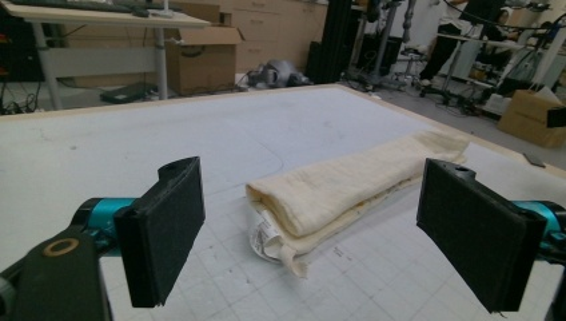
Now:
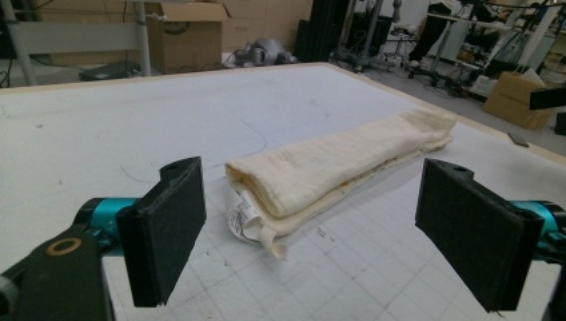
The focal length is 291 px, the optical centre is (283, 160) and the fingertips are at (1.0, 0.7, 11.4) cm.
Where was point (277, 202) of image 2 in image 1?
[296, 222]
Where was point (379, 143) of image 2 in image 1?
[393, 164]
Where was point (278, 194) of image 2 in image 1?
[296, 214]
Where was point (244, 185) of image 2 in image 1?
[264, 205]
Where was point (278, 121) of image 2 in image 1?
[293, 142]
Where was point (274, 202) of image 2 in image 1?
[293, 222]
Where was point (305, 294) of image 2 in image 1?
[324, 312]
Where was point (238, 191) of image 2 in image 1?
[258, 211]
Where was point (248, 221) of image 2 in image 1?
[269, 240]
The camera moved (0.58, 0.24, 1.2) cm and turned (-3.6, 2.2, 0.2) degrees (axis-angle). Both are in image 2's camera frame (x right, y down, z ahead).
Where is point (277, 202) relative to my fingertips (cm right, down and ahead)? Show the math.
Same point in image 1: (296, 222)
Lens distortion: small
With the camera's turn undone = (296, 222) rotated by (3.6, -2.2, -0.2) degrees = (285, 203)
Parallax in x = 285 - 277 = 8 px, too small to triangulate
Depth ≈ 20.6 cm
Right of the camera = (x - centre x) * depth / focal length = (277 - 283) * 20.6 / 291 = -0.4 cm
Down from the camera = (y - centre y) * depth / focal length = (202 - 160) * 20.6 / 291 = 3.0 cm
From the fingertips = (right, down, depth) - fingertips = (-0.4, 3.0, 20.6) - (1.0, 0.7, 11.4) = (-1.4, 2.3, 9.2) cm
Between the fingers? no
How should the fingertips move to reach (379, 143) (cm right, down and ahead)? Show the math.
Same point in image 1: (393, 164)
Lens distortion: small
With the camera's turn undone = (393, 164) rotated by (3.6, -2.2, -0.2) degrees = (381, 145)
Parallax in x = 381 - 379 = 2 px, too small to triangulate
Depth ≈ 29.6 cm
Right of the camera = (x - centre x) * depth / focal length = (379 - 283) * 29.6 / 291 = 9.8 cm
Down from the camera = (y - centre y) * depth / focal length = (143 - 160) * 29.6 / 291 = -1.7 cm
From the fingertips = (right, down, depth) - fingertips = (9.8, -1.7, 29.6) - (1.0, 0.7, 11.4) = (8.8, -2.4, 18.2) cm
Between the fingers? no
